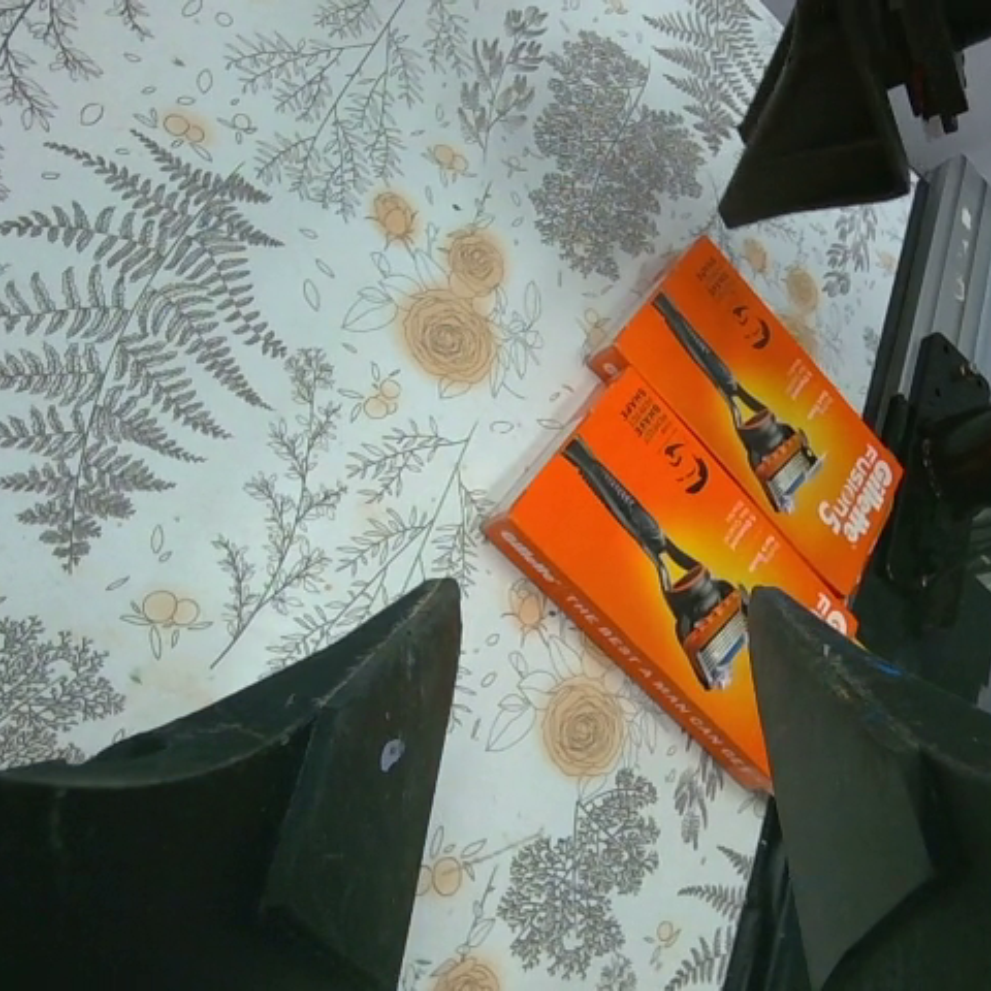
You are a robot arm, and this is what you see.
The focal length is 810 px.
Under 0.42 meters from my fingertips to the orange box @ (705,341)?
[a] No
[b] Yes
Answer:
b
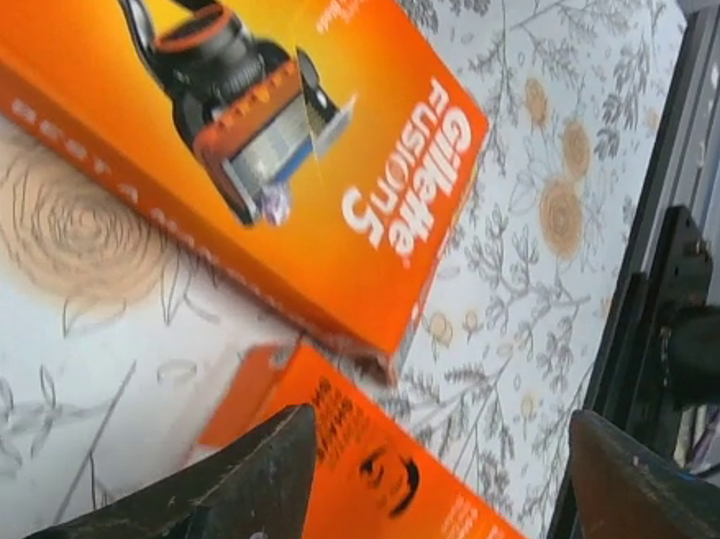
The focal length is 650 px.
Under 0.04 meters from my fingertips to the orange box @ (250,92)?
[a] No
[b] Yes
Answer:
a
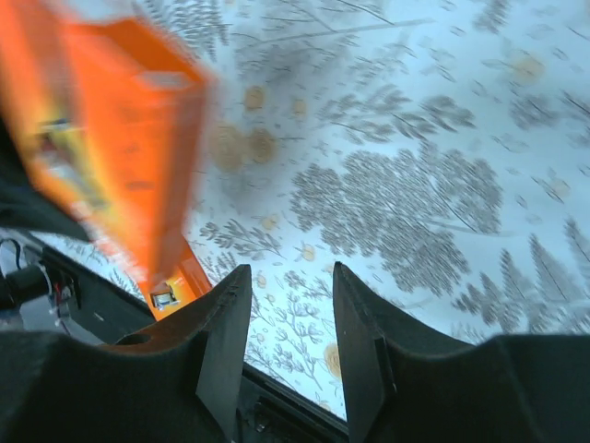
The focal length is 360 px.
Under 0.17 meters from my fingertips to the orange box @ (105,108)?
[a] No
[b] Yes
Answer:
b
